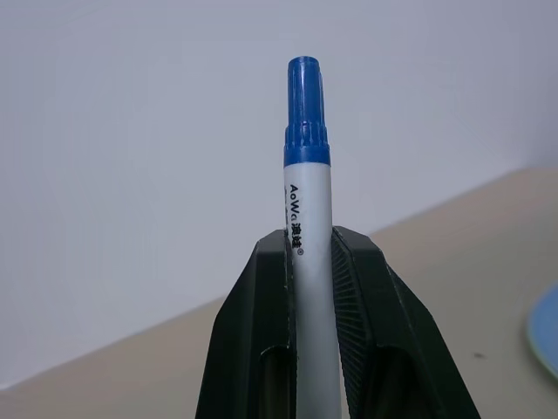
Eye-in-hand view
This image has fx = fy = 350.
how far away is the surface at x=328, y=394 from the surface at x=335, y=312
(Unit: centimeters)
=> 2.1 centimeters
what is distance between the surface at x=324, y=390 and the surface at x=356, y=377
(Unit: centimeters)
=> 2.6 centimeters
The surface at x=260, y=245 and the surface at x=372, y=288: distance in centimeters?
=> 2.8 centimeters
Compare the depth of the surface at x=356, y=377 and the surface at x=349, y=233. Which is farther?
=> The surface at x=349, y=233
Quick one: the surface at x=335, y=312 nearer the lens than the surface at x=372, y=288? Return a boolean.
=> False
From where this photo was taken, how far away is the surface at x=324, y=390 in centimeters?
=> 8.6 centimeters
